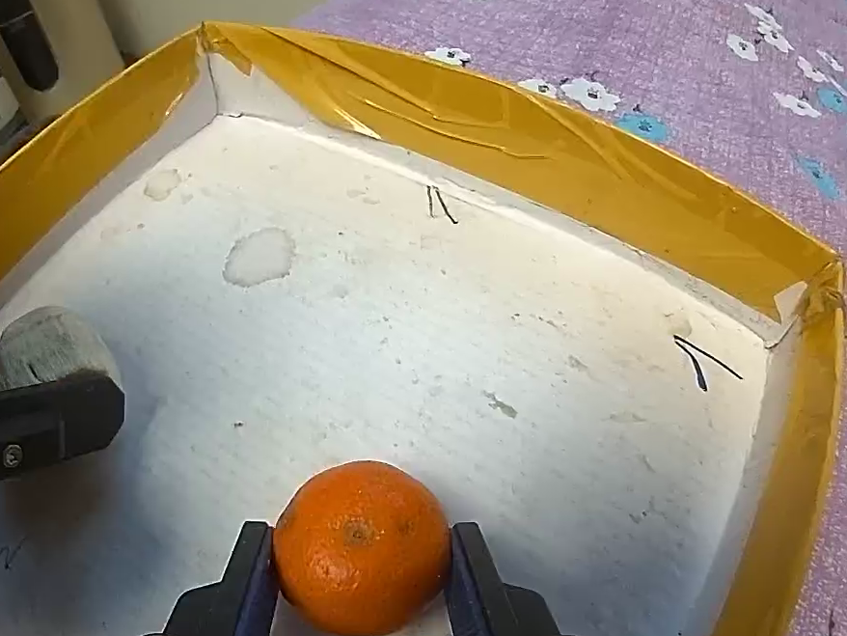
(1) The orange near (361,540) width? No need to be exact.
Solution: 3 cm
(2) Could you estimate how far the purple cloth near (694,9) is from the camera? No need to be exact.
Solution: 25 cm
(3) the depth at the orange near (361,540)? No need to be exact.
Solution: 10 cm
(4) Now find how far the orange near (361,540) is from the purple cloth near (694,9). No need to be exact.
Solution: 35 cm
